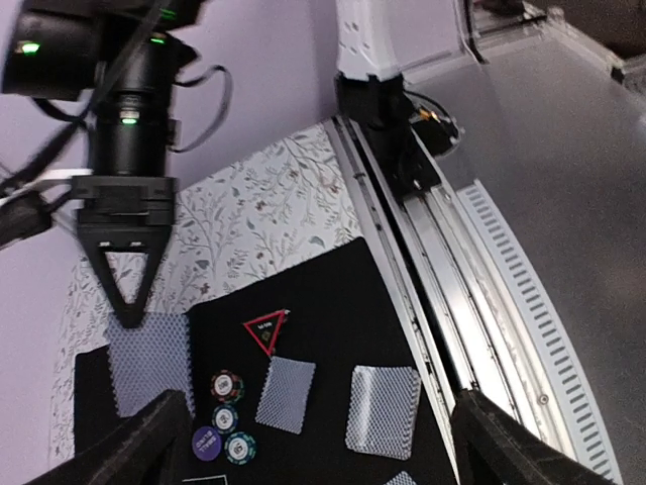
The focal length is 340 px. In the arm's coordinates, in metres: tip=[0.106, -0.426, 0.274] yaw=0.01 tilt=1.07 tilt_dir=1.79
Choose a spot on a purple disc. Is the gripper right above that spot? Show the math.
Purple disc: pixel (207, 442)
Spot straight below the gripper: (418, 427)
Gap right in the image ≈ -0.257 m
Gap up in the image ≈ -0.019 m
Image right, in the arm's axes = (cos(yaw), sin(yaw)) = (cos(0.01), sin(0.01)) = (1.000, 0.010)
Image up, in the arm's axes = (-sin(yaw), cos(yaw)) = (-0.010, 1.000)
Move = gap right × image right + gap up × image up = -0.257 × (1.000, 0.010) + (-0.019) × (-0.010, 1.000) = (-0.257, -0.022) m
New position = tip + move = (0.106, -0.426) + (-0.257, -0.022) = (-0.151, -0.448) m
Length of the move = √((-0.257)² + (-0.022)²) = 0.258 m
Lined up (within 0.02 m)? 0.258 ≥ 0.02, so no
